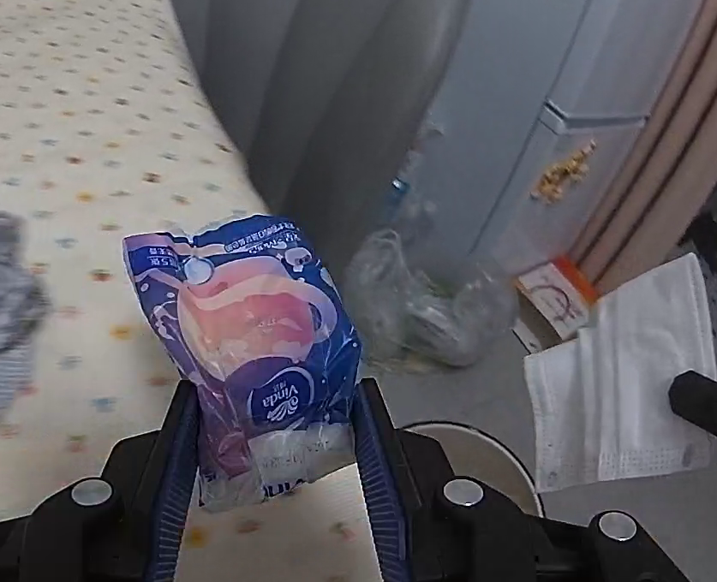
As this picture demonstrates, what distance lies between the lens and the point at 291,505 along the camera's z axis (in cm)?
17.0

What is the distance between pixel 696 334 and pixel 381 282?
0.867 meters

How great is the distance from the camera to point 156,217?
0.241 metres

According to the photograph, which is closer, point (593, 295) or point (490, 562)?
point (490, 562)

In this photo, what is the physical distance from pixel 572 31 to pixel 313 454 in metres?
0.956

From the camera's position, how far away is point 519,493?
0.575 m

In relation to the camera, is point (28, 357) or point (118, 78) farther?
point (118, 78)

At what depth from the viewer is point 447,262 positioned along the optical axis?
3.650 ft

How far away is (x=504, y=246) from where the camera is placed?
3.819ft

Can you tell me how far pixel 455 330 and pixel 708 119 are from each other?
2.665ft

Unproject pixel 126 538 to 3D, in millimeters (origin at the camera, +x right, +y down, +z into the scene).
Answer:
(-34, 38, 68)

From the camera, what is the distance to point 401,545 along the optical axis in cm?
7.5

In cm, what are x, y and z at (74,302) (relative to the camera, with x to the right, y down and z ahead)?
(-11.6, 0.6, 19.5)

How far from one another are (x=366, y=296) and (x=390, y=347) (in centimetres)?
12.7

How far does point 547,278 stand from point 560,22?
700 mm

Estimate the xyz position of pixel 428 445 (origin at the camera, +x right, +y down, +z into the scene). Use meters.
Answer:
(0.014, 0.030, 0.099)

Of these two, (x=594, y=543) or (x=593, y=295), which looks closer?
(x=594, y=543)

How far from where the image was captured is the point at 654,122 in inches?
44.51

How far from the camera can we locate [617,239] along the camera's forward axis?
1328 millimetres

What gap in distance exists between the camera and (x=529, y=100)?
954 millimetres

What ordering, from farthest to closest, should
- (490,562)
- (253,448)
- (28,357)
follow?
(28,357) > (253,448) > (490,562)

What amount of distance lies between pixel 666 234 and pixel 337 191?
1055 mm

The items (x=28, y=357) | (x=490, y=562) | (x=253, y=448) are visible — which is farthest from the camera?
(x=28, y=357)
